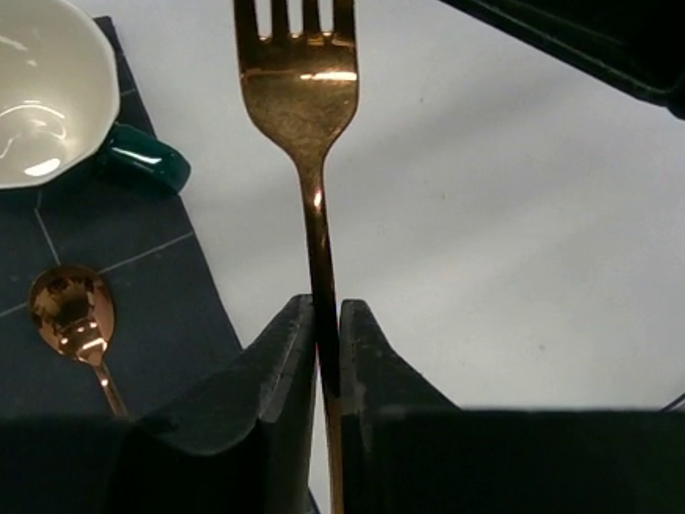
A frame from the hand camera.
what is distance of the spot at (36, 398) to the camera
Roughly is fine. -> 32 cm, roughly.
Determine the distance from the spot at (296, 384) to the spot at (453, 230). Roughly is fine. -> It's about 33 cm.
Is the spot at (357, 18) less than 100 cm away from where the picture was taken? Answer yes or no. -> yes
